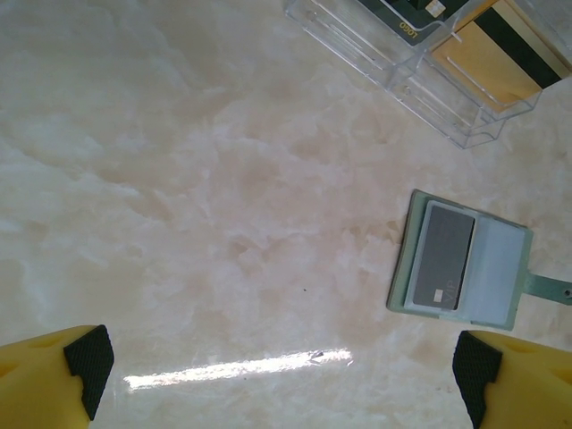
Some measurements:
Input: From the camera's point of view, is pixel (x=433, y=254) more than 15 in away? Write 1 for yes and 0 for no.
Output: 0
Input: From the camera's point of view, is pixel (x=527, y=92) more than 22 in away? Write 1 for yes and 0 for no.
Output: 0
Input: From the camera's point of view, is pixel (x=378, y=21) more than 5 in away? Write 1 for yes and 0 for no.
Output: 1
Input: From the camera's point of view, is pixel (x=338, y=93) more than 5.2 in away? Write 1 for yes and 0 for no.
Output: 1
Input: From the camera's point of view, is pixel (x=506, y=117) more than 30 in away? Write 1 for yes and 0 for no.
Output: 0
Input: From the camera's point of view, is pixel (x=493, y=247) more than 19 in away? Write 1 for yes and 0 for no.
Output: 0
